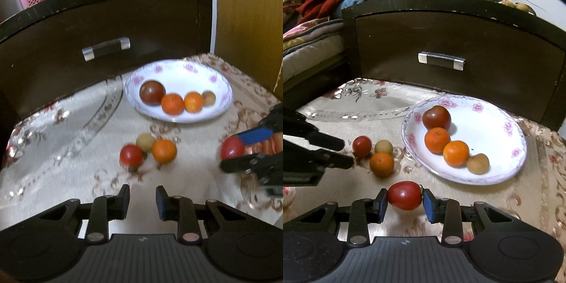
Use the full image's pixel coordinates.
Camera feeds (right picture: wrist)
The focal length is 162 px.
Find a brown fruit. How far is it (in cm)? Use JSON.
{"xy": [478, 163], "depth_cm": 17.5}
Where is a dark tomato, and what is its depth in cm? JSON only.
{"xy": [436, 117], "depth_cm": 21.8}
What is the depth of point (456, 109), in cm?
26.6
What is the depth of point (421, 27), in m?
0.23
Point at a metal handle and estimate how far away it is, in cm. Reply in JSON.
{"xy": [442, 61], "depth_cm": 25.3}
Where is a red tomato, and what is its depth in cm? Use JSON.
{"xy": [404, 195], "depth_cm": 12.7}
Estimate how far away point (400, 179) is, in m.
0.20
